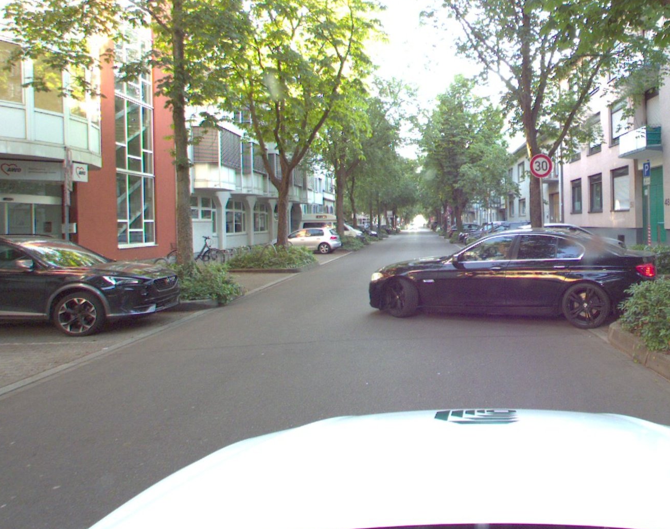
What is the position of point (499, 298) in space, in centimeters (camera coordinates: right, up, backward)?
(253, -54, -732)

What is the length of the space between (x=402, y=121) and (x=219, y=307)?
22.3 metres

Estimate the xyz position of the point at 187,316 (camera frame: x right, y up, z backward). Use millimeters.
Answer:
(-2496, -902, -10332)

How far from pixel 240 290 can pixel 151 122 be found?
44.3 feet

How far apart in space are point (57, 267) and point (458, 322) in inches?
243

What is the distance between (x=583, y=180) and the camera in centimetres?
2454

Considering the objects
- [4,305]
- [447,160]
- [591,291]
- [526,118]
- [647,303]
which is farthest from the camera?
[447,160]

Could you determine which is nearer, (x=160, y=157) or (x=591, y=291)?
(x=591, y=291)

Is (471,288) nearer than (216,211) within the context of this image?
Yes

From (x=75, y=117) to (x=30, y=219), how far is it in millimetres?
3475

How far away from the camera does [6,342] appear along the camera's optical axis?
8878 millimetres

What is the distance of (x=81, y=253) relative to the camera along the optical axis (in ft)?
33.3

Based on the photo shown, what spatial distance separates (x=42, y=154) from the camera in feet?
50.3

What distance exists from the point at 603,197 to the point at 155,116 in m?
20.4

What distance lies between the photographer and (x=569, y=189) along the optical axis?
27.0 metres

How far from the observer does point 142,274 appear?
9285 mm

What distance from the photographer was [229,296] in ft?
37.9

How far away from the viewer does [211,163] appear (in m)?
26.2

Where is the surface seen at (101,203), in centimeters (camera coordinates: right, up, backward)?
(-761, 220, -1994)

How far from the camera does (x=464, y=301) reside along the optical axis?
7631 millimetres

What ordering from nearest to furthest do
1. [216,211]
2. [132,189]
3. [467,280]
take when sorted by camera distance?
[467,280]
[132,189]
[216,211]

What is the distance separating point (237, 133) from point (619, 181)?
19.5 m

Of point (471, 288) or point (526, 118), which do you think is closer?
point (471, 288)
